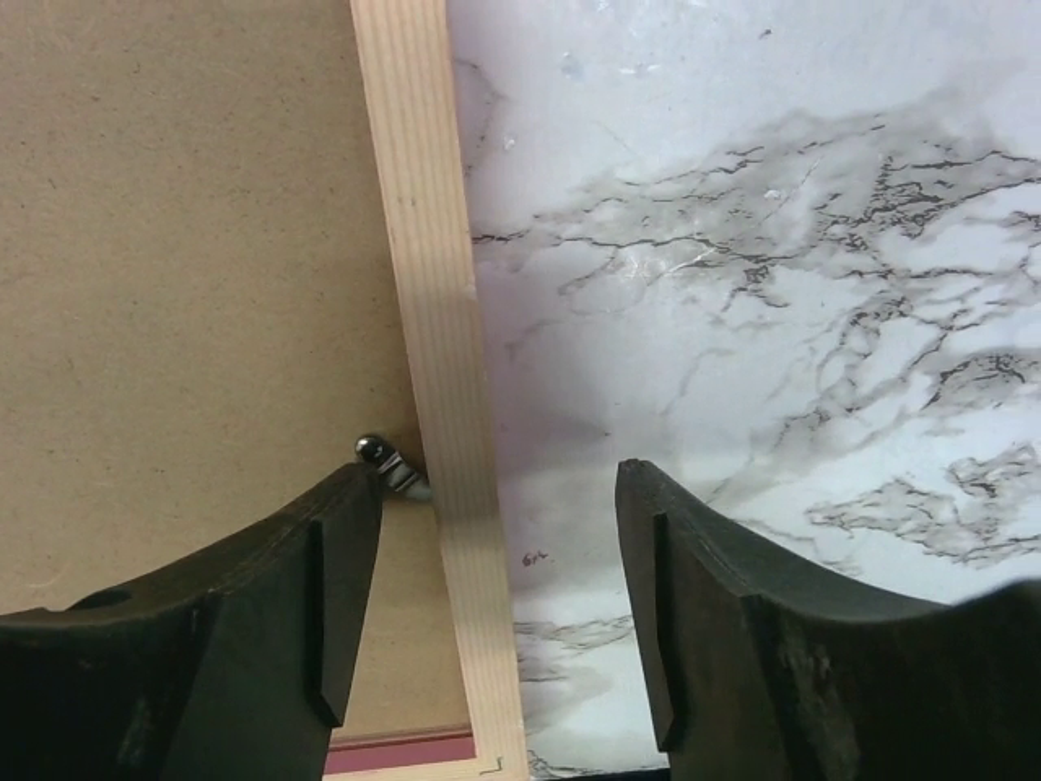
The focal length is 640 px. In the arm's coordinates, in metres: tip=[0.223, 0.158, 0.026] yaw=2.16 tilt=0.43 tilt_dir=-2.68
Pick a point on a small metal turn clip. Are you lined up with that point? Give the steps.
Small metal turn clip: at (407, 480)
Spot straight below the gripper: (498, 476)
Offset right in the picture ≈ -0.023 m
Offset up in the picture ≈ -0.005 m
Picture right, in the arm's axes = (cos(yaw), sin(yaw)) = (cos(2.16), sin(2.16)) = (-0.556, 0.831)
Picture up, in the arm's axes = (-sin(yaw), cos(yaw)) = (-0.831, -0.556)
Move = offset right × picture right + offset up × picture up = -0.023 × (-0.556, 0.831) + (-0.005) × (-0.831, -0.556) = (0.017, -0.016) m
New position = tip + move = (0.223, 0.158) + (0.017, -0.016) = (0.240, 0.142) m
Length of the move = √(0.017² + (-0.016)²) = 0.023 m
Lined up (within 0.02 m)? 0.023 ≥ 0.02, so no
